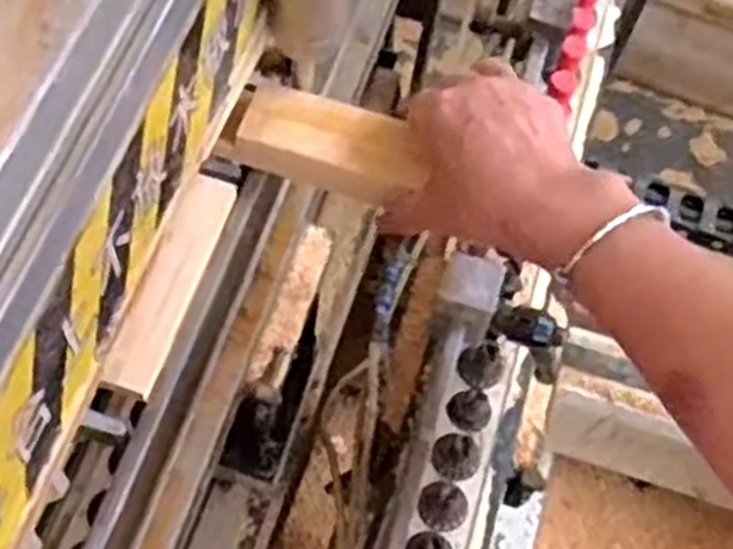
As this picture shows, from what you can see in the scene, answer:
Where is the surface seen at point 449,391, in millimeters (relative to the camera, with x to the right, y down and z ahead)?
(54, 76, 637)

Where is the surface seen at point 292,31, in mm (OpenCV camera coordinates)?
(-37, -122, 487)

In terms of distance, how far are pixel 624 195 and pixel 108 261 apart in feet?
0.730

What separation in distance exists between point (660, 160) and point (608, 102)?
0.130 m

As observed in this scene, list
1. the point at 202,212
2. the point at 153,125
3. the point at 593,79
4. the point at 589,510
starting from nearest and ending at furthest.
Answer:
the point at 153,125, the point at 202,212, the point at 593,79, the point at 589,510

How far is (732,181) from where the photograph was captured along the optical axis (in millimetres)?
1656

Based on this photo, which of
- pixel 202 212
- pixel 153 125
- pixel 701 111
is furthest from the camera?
pixel 701 111

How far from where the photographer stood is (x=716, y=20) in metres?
1.542

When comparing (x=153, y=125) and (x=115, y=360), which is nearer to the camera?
(x=153, y=125)

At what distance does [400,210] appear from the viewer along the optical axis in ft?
1.713

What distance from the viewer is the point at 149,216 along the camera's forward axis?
0.414 m

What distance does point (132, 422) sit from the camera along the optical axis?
47.9cm

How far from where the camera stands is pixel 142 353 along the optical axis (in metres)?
0.483

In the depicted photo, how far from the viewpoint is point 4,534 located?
0.353m

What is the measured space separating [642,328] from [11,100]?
25.5 centimetres

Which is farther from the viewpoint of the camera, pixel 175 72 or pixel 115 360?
pixel 115 360

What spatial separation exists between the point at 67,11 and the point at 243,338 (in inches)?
15.15

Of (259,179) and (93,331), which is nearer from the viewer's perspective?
(93,331)

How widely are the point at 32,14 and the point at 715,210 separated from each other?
108.0 centimetres

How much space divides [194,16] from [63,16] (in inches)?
4.47

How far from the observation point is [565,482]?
1398 mm

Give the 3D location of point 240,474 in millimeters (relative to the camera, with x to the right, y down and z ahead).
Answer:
(-114, 180, 872)

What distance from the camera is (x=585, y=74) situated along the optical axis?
74.7 cm
